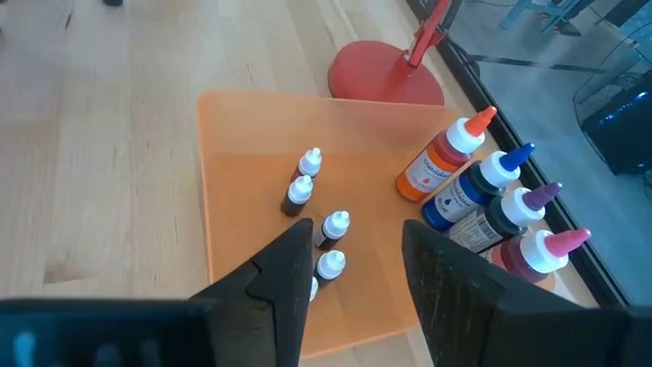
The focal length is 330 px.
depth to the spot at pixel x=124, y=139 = 0.269 m
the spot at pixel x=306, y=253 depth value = 0.091 m
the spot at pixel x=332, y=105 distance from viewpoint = 0.284 m
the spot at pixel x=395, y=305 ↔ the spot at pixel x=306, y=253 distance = 0.205 m
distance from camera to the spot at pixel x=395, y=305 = 0.269 m
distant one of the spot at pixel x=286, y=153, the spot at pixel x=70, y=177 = the spot at pixel x=286, y=153
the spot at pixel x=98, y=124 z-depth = 0.268 m
